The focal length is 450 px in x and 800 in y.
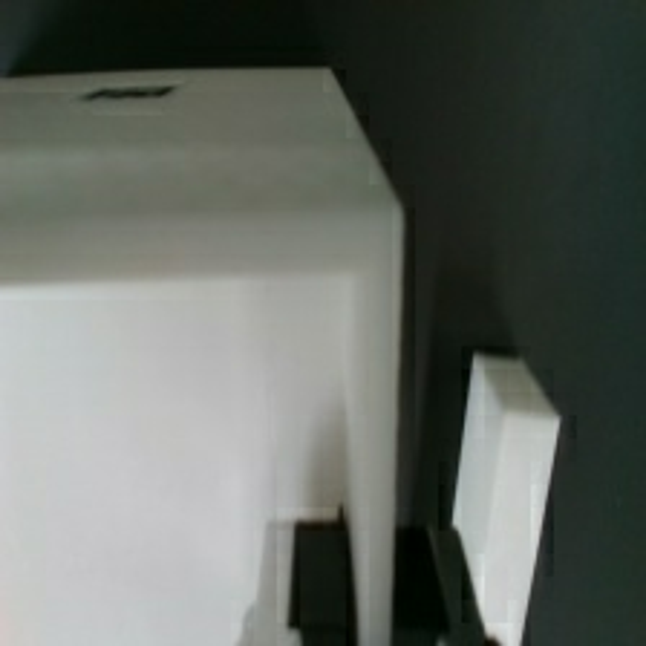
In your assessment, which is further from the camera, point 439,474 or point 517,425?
point 439,474

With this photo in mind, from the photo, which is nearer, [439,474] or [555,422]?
[555,422]

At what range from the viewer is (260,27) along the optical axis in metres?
0.160

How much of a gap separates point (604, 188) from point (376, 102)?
9.3 centimetres

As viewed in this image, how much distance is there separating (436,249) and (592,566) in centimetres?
12.0

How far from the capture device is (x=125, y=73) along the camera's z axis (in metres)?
0.159

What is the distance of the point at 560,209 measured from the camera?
181mm

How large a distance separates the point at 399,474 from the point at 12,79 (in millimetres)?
169

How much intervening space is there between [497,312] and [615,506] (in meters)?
0.083

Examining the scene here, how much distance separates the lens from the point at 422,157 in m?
0.174

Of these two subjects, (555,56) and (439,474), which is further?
(439,474)

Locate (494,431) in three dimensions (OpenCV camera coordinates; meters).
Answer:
(0.063, 0.024, 0.171)

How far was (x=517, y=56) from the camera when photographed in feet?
0.551

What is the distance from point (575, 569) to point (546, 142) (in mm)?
117

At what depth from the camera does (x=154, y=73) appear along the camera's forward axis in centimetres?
15.9

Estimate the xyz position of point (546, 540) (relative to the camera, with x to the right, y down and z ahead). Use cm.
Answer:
(10.1, 5.8, 21.2)

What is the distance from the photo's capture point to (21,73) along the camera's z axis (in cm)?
15.8

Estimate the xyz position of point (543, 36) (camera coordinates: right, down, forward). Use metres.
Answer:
(0.079, -0.058, 0.167)

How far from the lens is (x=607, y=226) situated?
0.601ft

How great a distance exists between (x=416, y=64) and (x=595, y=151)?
0.241ft

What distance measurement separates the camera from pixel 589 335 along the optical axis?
193 millimetres
